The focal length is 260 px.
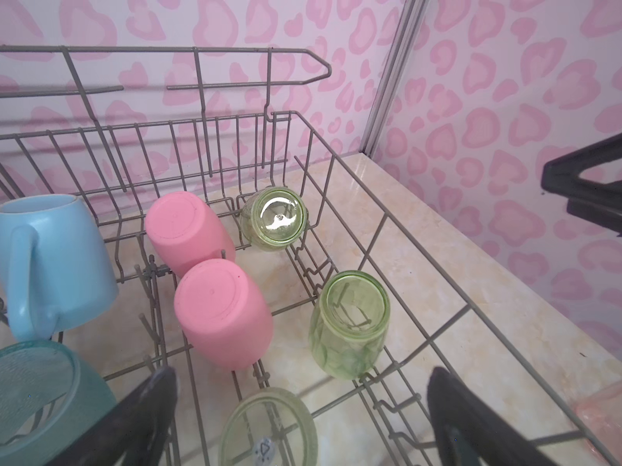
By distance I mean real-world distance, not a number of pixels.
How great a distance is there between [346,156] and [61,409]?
68.1 cm

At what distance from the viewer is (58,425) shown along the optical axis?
0.459 feet

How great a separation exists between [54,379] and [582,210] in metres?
0.371

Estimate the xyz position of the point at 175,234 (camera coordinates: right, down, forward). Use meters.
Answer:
(-0.130, 0.002, 0.241)

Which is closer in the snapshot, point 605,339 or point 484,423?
point 484,423

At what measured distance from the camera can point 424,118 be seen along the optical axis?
24.17 inches

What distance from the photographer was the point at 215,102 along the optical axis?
44.3 cm

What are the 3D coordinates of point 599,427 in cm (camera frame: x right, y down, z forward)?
(35.4, 22.4, 33.8)

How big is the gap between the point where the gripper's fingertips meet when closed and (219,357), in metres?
0.157

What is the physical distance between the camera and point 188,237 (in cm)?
24.3

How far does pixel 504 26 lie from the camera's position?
1.508 feet

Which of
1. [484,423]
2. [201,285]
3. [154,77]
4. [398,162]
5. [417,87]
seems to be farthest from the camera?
[398,162]

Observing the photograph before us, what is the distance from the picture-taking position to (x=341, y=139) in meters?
0.683

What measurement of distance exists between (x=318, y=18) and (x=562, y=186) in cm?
47.0

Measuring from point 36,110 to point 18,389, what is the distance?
34.5 centimetres

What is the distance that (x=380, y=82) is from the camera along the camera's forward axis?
25.04 inches

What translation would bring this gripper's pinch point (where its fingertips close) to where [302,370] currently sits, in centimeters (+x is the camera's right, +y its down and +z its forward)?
(-0.6, 10.5, 22.1)

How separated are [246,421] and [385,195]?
1.692 ft

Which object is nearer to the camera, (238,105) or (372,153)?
(238,105)

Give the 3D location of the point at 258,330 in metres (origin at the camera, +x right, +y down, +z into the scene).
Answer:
(-0.048, 0.082, 0.231)

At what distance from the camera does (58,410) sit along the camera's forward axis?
0.140 m

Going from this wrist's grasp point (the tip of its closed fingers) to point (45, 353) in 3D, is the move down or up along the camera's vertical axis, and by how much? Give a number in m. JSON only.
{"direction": "down", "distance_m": 0.021}

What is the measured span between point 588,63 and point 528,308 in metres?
0.355

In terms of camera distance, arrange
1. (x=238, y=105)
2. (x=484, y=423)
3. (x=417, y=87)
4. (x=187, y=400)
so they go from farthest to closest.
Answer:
(x=417, y=87)
(x=238, y=105)
(x=187, y=400)
(x=484, y=423)

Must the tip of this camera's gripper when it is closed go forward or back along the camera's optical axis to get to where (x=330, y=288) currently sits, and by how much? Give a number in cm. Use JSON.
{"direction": "forward", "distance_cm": 15.3}

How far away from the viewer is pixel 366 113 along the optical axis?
0.678m

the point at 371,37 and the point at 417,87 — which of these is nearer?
the point at 371,37
